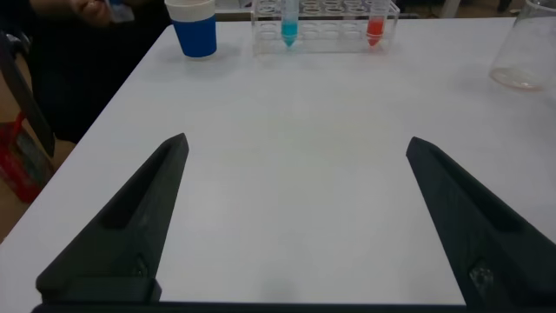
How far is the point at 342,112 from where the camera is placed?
371 millimetres

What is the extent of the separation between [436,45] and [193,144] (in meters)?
0.47

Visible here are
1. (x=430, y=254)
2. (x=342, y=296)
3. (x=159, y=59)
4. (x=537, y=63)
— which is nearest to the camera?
(x=342, y=296)

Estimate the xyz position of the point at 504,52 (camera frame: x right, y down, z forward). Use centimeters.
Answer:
(32.9, -14.7, 39.6)

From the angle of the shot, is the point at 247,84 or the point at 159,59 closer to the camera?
the point at 247,84

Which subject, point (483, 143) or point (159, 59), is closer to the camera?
point (483, 143)

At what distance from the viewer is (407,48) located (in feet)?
1.67

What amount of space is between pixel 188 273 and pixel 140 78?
1.100 ft

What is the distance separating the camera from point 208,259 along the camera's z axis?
0.23m

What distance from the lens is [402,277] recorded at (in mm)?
218

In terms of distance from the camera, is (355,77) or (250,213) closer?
(250,213)

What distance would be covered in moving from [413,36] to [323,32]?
0.569 feet

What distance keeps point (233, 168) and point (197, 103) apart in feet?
0.45

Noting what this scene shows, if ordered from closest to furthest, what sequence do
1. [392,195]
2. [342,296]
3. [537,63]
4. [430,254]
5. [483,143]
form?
[342,296], [430,254], [392,195], [483,143], [537,63]

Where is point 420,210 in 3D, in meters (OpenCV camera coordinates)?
(0.137, 0.052, 0.261)

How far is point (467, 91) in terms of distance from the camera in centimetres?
40.3

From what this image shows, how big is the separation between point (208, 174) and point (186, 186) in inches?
1.03

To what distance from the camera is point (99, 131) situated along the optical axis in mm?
348

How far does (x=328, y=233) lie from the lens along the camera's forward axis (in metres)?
0.25

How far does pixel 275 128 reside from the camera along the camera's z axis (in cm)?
34.9

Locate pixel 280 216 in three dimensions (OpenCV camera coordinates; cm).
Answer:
(0.6, 5.6, 25.8)

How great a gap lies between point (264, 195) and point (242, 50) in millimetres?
324

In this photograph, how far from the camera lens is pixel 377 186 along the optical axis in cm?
28.2
